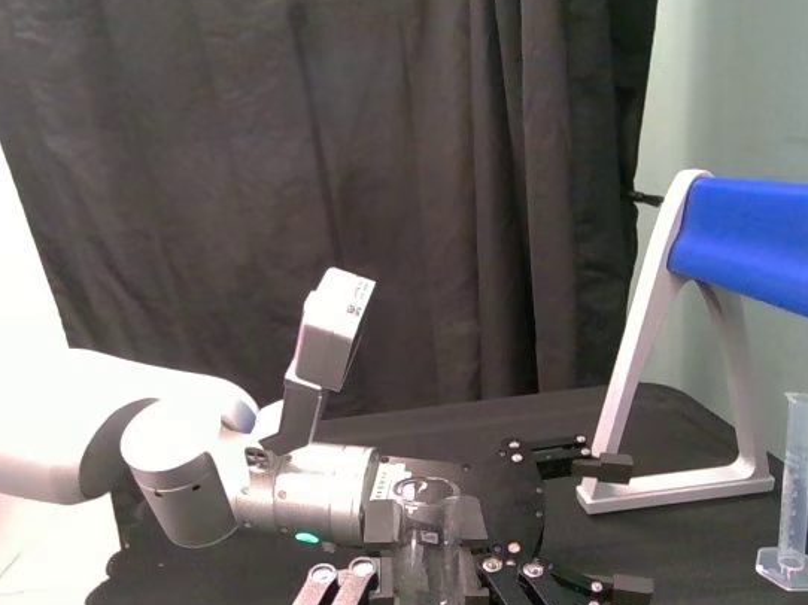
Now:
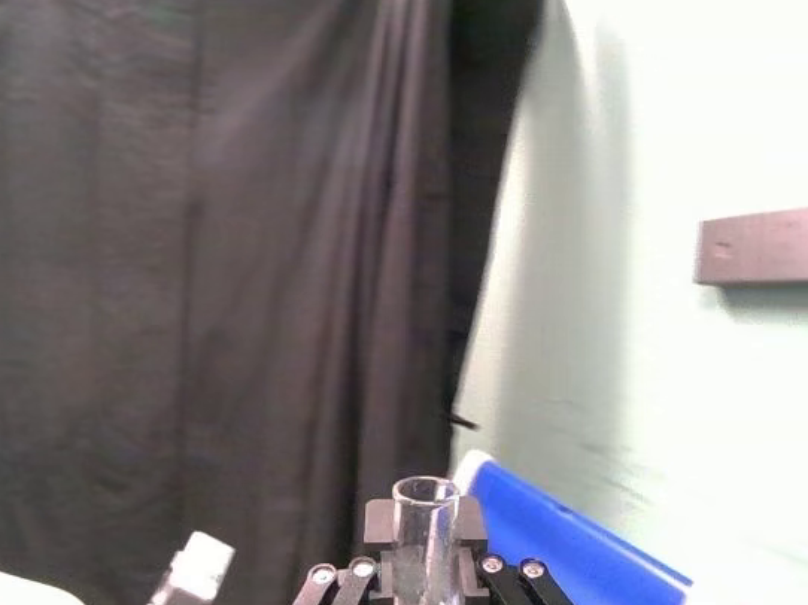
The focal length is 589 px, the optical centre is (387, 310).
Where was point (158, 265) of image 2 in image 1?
[278, 91]
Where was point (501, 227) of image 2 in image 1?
out of view
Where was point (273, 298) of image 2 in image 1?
[404, 100]
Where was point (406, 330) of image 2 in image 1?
[563, 86]
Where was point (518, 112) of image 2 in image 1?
out of view
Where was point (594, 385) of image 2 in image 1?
out of view
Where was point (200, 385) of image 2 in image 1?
[347, 211]
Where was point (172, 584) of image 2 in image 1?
[305, 325]
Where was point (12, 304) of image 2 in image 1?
[155, 164]
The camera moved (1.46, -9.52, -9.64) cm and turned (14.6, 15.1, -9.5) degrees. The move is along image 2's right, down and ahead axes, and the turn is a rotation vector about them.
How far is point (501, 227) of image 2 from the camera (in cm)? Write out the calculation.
Same point in image 1: out of view, so can't triangulate
Depth ~ 138.8 cm
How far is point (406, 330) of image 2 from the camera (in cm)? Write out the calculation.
Same point in image 1: (563, 86)
Lens distortion: small
Without the rotation = (563, 86) rotated by (-14.6, -15.1, 9.5) degrees = (417, 268)
Parallax in y = 268 - 330 = -62 px
Pixels from centre = 268 - 310 = -42 px
Depth = (focal length * move down - pixels from centre * move ahead) / parallax = (589 * (-9.52) - (-42) * (-9.64)) / (-62) = (-5607.28 - 404.88) / (-62) = -6012.16 / (-62) = 97.0 cm
